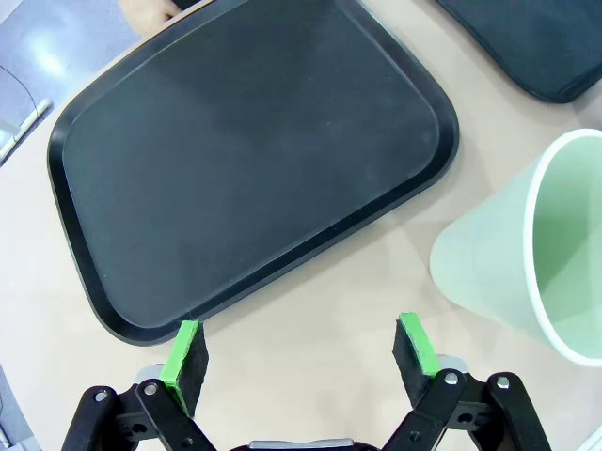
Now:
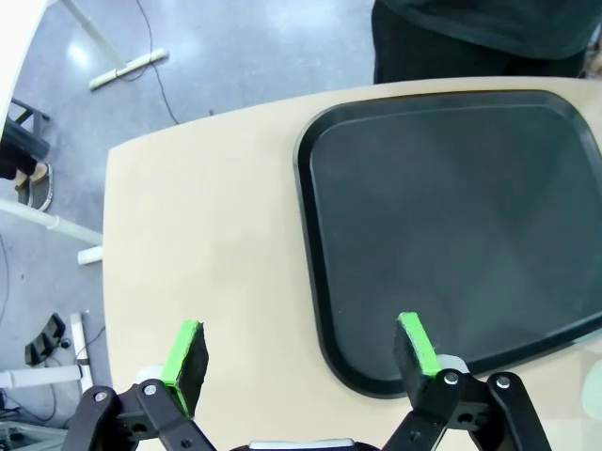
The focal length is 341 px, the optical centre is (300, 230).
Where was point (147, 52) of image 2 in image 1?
[32, 108]
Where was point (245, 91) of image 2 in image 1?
hidden
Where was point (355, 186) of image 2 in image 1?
[92, 160]
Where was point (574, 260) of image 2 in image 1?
[342, 123]
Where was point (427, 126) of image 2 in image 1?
[143, 74]
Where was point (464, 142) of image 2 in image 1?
[178, 69]
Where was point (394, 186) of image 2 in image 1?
[120, 143]
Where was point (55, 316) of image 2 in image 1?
hidden
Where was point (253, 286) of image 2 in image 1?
[51, 278]
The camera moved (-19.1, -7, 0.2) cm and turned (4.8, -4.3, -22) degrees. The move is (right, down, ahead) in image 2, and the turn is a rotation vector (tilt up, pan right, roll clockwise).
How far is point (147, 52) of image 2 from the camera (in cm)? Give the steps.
Match in image 1: (32, 108)
Lens distortion: too large to triangulate
Depth by eye ≈ 149.2 cm
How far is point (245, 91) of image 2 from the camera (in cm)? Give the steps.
Match in image 1: hidden, so can't triangulate
Depth by eye ≈ 134.3 cm
